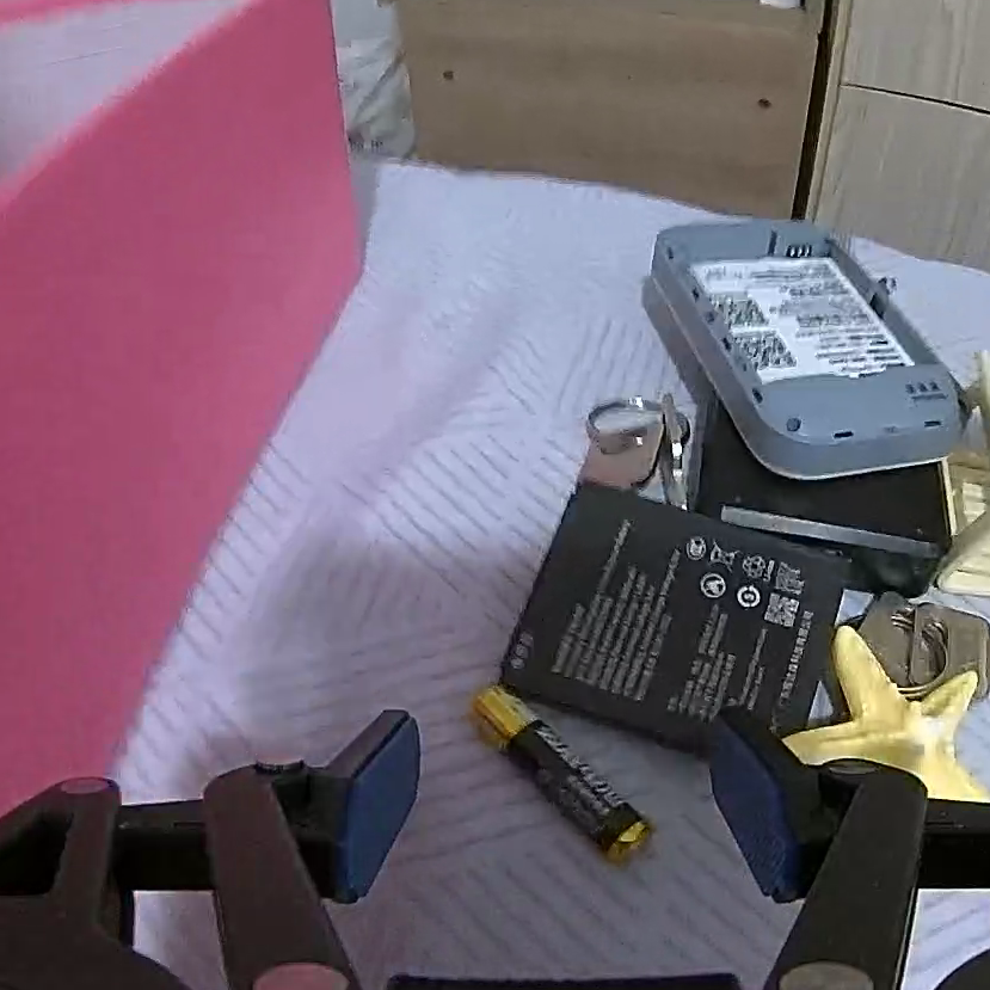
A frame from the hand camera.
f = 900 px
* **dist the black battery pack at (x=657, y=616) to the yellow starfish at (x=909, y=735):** 5.6 cm
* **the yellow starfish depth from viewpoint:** 16.1 cm
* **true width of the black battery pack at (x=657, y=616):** 6.2 cm
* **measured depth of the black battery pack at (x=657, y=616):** 18.1 cm
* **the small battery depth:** 16.0 cm
